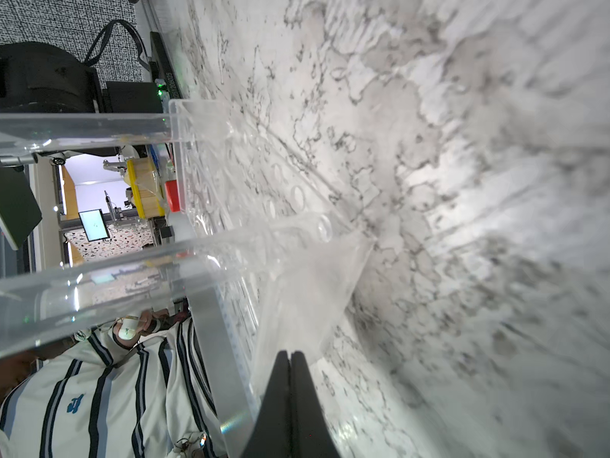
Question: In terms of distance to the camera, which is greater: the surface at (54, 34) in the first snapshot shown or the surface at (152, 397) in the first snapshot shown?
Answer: The surface at (152, 397) in the first snapshot shown

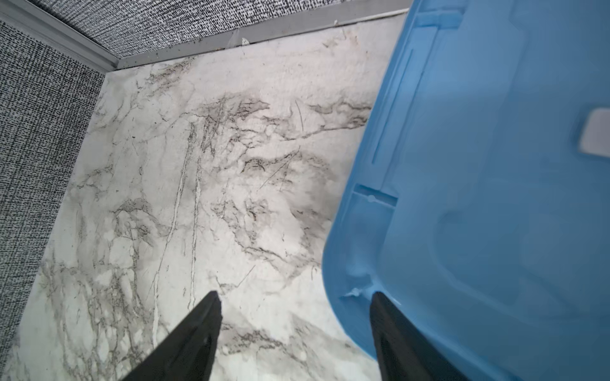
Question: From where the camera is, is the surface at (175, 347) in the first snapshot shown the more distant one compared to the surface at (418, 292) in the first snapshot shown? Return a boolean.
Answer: True

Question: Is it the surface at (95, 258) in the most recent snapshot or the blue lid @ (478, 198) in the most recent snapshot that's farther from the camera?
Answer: The surface at (95, 258) in the most recent snapshot

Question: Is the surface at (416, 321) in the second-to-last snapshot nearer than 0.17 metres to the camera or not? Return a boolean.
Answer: True

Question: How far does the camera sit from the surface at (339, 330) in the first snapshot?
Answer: Roughly 0.113 metres

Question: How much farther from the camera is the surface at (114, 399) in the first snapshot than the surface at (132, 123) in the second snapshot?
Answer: 0.379 metres

